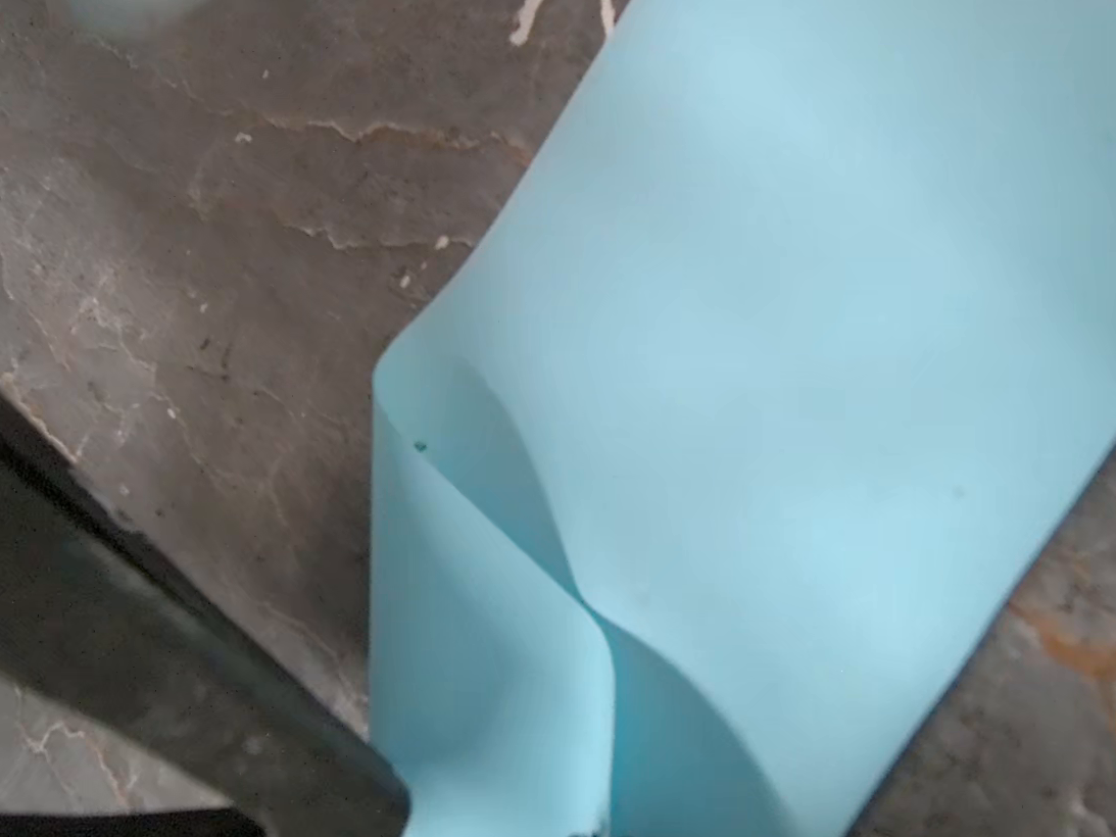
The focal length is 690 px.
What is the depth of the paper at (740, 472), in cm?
10.7
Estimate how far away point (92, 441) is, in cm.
15.3
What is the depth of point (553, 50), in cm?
12.6
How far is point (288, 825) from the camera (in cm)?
7.6
